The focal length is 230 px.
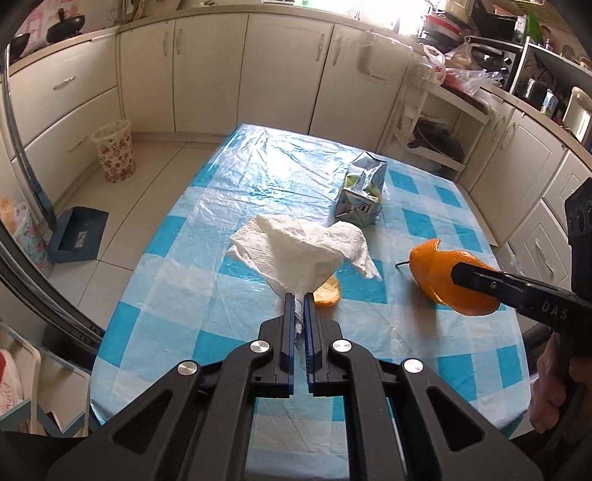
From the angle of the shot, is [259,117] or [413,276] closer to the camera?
[413,276]

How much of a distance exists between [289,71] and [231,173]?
84.4cm

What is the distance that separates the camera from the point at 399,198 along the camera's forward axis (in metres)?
0.34

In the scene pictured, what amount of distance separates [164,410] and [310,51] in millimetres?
1109

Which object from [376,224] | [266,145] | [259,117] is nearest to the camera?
[376,224]

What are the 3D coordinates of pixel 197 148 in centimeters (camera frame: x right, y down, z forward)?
(-52.7, -49.7, 110.5)

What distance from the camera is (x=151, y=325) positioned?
5.96 inches

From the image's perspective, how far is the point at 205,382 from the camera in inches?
2.38

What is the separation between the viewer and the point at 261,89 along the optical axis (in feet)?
2.96

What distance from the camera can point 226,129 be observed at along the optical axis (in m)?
1.07

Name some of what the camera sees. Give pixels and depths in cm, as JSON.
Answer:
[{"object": "smaller orange peel", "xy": [327, 295], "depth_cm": 19.4}]

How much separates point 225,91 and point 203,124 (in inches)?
8.71

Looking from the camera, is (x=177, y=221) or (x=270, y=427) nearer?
(x=270, y=427)

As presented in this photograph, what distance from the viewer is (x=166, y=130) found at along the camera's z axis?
3.442 feet

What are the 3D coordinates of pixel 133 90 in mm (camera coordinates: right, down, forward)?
(-878, -813, 826)

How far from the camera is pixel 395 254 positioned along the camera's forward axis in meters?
0.26

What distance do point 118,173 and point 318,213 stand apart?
104.7cm

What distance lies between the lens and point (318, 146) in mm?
398
